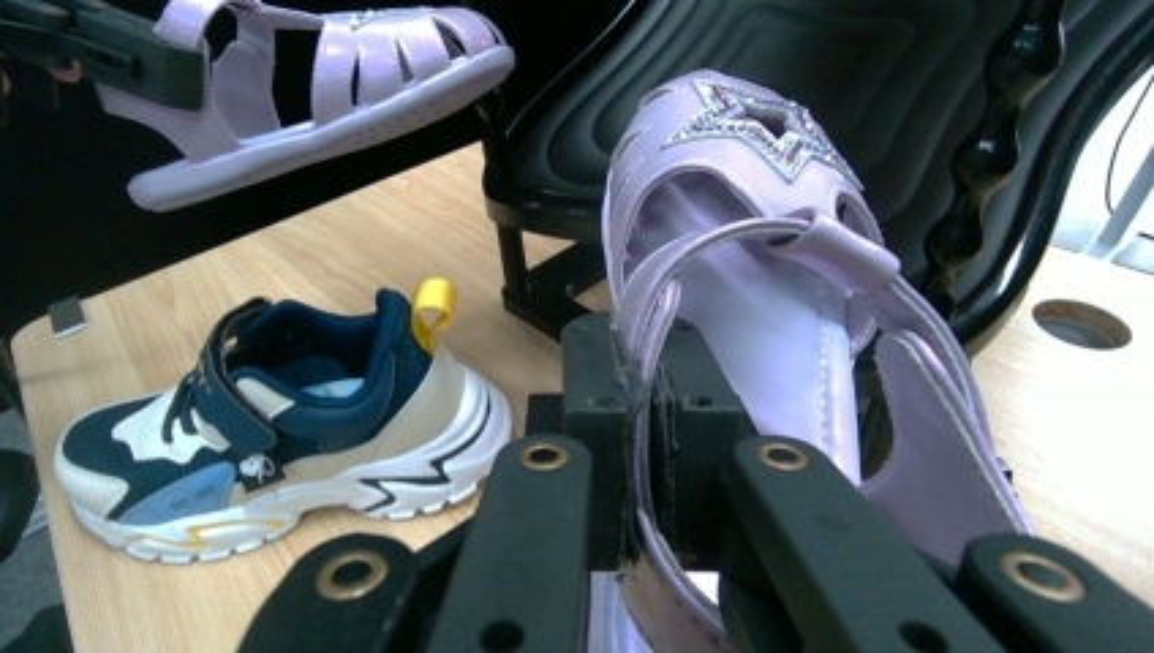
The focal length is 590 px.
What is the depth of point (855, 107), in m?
0.282
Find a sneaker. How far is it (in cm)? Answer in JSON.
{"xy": [325, 412], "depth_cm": 25.2}
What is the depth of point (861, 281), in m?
0.112
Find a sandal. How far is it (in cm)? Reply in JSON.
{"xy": [409, 61], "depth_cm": 23.3}
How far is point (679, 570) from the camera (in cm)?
8.1
